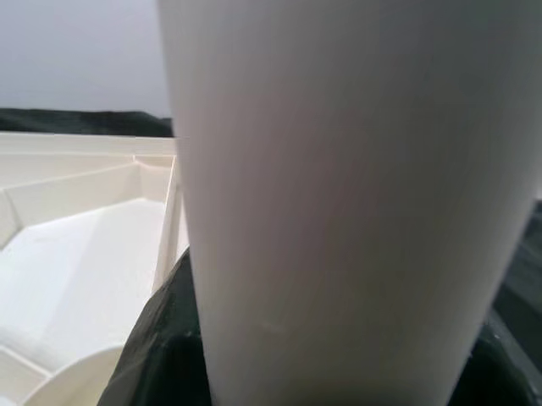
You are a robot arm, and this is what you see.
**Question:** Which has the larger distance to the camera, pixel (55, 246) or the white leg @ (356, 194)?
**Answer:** Pixel (55, 246) sits farther back.

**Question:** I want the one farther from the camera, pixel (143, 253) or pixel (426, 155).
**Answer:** My answer is pixel (143, 253).

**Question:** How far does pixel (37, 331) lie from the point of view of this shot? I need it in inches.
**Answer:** Estimated at 6.5 inches.

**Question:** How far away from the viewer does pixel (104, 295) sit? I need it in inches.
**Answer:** Pixel (104, 295) sits about 7.5 inches away.

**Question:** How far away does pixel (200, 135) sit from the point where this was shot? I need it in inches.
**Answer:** Looks like 1.9 inches.

